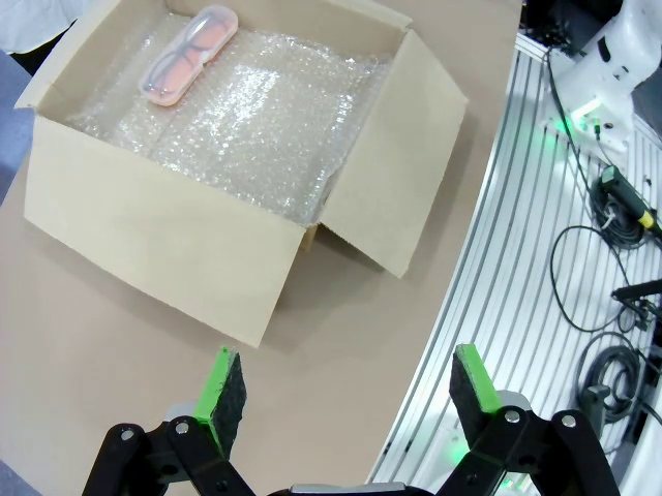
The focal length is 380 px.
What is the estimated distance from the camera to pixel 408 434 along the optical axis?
0.52m

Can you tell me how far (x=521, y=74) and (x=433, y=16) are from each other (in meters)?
0.31

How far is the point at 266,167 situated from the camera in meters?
0.41

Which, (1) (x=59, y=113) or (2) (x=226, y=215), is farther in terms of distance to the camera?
(1) (x=59, y=113)

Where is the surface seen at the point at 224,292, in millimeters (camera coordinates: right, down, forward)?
(-97, 36, 334)

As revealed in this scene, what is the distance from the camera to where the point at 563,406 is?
0.54 m

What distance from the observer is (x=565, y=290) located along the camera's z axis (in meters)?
0.58

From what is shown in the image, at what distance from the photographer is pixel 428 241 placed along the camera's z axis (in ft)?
1.37

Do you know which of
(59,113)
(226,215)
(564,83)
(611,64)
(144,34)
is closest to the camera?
(226,215)

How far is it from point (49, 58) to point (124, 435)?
0.49m

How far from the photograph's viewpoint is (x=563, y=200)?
60.9cm

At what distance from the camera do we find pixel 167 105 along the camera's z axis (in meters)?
0.41

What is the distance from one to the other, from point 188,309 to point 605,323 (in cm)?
70.5

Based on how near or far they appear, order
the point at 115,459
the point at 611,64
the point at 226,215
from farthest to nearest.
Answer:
the point at 611,64, the point at 226,215, the point at 115,459

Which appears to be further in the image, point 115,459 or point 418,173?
point 418,173

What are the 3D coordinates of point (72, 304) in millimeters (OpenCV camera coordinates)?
(-308, 60, 371)

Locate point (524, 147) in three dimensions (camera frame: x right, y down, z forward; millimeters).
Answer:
(366, -201, 623)

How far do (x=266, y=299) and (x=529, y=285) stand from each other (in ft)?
1.51

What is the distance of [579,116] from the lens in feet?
1.99

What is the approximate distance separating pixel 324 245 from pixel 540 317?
41.3 centimetres

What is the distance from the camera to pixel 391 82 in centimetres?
33.4

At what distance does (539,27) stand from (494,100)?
1.806 feet

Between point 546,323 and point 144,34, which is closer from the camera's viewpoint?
point 144,34
